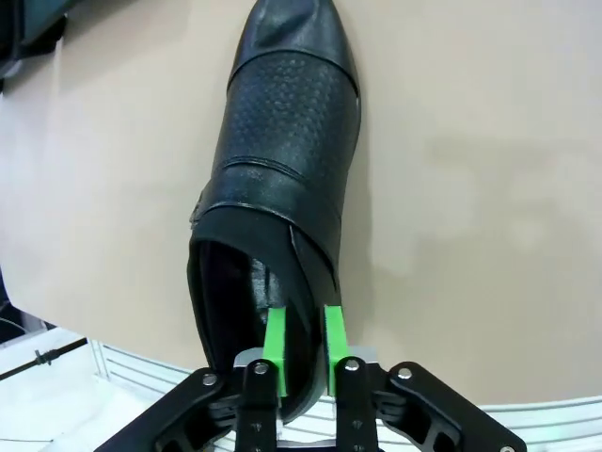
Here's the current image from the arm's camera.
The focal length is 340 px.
1. Please report the distance between the lens and the black shoe at <282, 160>. I need it in cm.
Roughly 15cm from the viewpoint.
2. Please determine whether point <479, 97> is closer to the camera than point <554, 416>.
yep
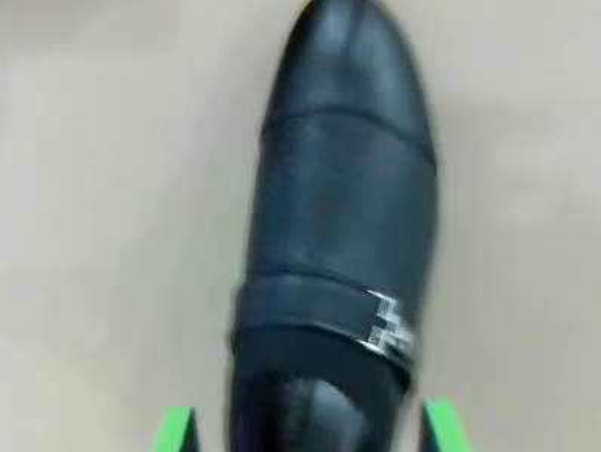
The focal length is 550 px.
3. Please report the distance between the lens and the small metal buckle at <390, 322>. I need it in cm.
Roughly 21cm from the viewpoint.
4. Please determine whether point <61, 265> is closer to the camera than point <571, 61>.
nope
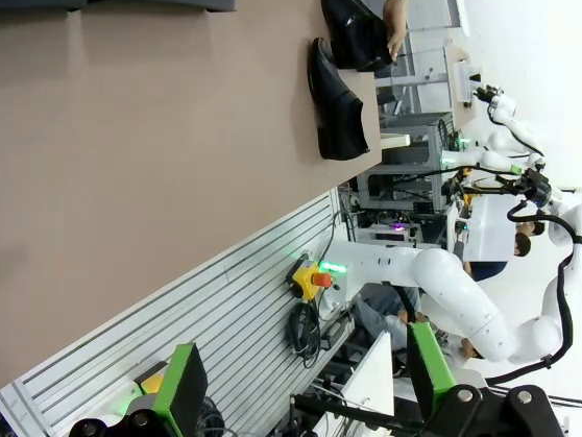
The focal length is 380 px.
5. Please report the distance between the lens and the lone shoe at <338, 102>. I need it in cm.
Roughly 77cm from the viewpoint.
6. Please determine whether point <122, 16> is closer to the camera than point <402, 178>.
yep
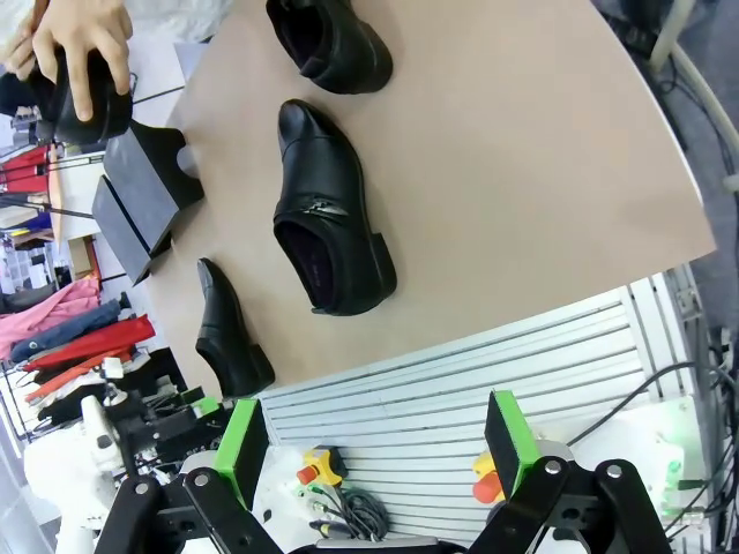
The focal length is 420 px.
7. Please report the distance between the lens and the ribbed metal panel at <462, 382>. I need it in cm.
Roughly 63cm from the viewpoint.
8. Please determine whether point <500, 215> is closer to the camera than point <231, 287>.
yep
